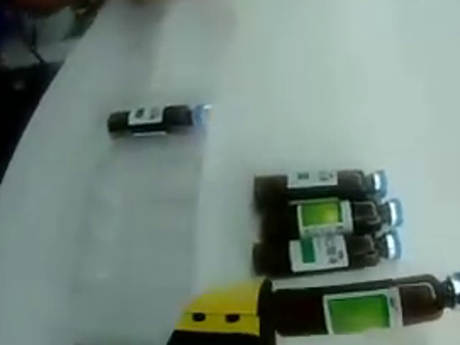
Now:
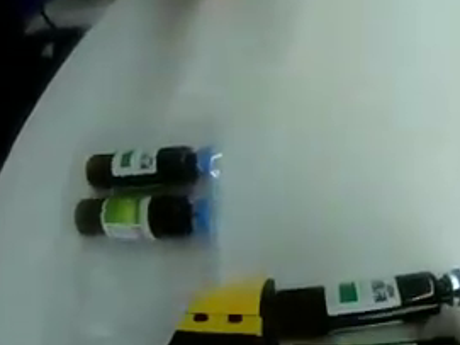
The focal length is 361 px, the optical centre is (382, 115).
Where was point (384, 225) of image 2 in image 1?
[324, 146]
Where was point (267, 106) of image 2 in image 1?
[231, 85]
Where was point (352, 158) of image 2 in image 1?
[296, 109]
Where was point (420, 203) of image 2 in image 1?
[347, 131]
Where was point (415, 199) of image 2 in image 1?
[343, 129]
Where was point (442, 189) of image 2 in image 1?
[362, 121]
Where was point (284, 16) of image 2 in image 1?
[234, 25]
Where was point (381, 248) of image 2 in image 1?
[323, 161]
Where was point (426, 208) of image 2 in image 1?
[352, 133]
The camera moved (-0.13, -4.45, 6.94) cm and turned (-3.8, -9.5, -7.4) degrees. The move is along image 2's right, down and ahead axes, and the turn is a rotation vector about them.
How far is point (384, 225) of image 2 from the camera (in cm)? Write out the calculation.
Match in image 1: (324, 146)
Lens distortion: small
With the camera's turn undone = (324, 146) rotated by (3.8, 9.5, 7.4) degrees = (382, 118)
Parallax in y = 118 − 225 = -107 px
Pixels from centre = 118 − 115 = 3 px
Depth = (focal length × move down − pixels from centre × move ahead) ÷ parallax = (361 × (-4.45) − 3 × 6.94) ÷ (-107) = (-1606.45 − 20.82) ÷ (-107) = -1627.27 ÷ (-107) = 15.2 cm
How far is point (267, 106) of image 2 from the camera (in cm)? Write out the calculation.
Match in image 1: (231, 85)
Lens distortion: too large to triangulate
Estimated depth ≈ 18.5 cm
